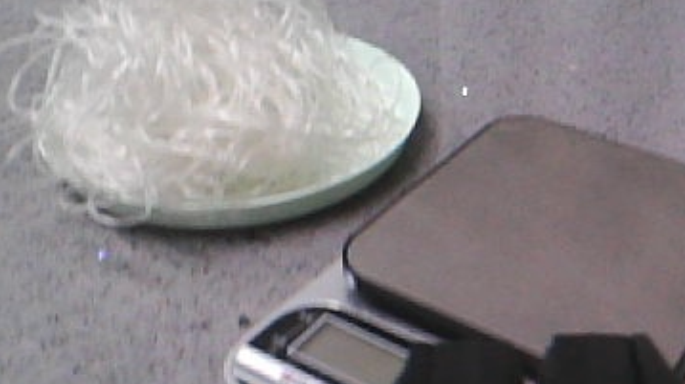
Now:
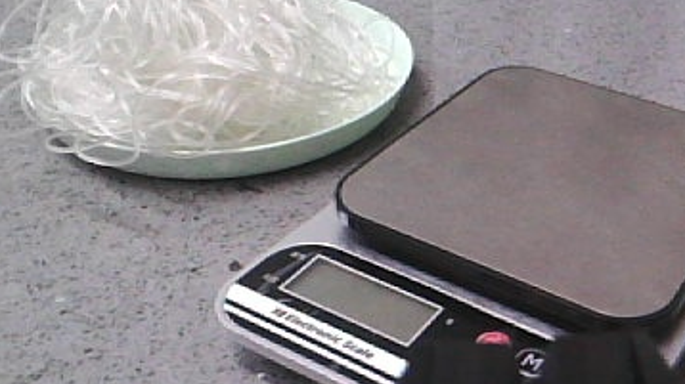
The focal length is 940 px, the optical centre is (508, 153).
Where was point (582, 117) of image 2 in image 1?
[586, 169]
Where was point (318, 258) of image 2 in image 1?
[325, 321]
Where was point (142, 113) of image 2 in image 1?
[154, 168]
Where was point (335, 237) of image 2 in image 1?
[342, 299]
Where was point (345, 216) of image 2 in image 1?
[352, 278]
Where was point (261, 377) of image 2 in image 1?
out of view
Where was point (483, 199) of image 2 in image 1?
[488, 259]
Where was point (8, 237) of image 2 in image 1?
[22, 290]
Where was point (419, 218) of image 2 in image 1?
[425, 279]
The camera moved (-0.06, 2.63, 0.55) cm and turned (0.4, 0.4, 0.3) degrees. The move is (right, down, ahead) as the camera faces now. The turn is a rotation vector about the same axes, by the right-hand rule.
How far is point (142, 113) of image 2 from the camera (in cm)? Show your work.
Match in image 1: (154, 168)
Lens distortion: small
Without the rotation = (154, 168) rotated by (-0.4, -0.4, -0.3) degrees = (147, 176)
Disparity in y = 176 - 113 = 63 px
Pixels from centre = 176 - 153 = 23 px
Depth = (focal length * move down - pixels from centre * move ahead) / disparity = (940 * 2.63 - 23 * 0.55) / 63 = (2472.2 - 12.65) / 63 = 2459.55 / 63 = 39.0 cm
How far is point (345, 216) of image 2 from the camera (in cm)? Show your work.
Match in image 1: (352, 278)
Lens distortion: small
Without the rotation = (352, 278) rotated by (-0.4, -0.4, -0.3) degrees = (346, 286)
Disparity in y = 286 - 216 = 70 px
Pixels from centre = 286 - 153 = 133 px
Depth = (focal length * move down - pixels from centre * move ahead) / disparity = (940 * 2.63 - 133 * 0.55) / 70 = (2472.2 - 73.15) / 70 = 2399.05 / 70 = 34.3 cm
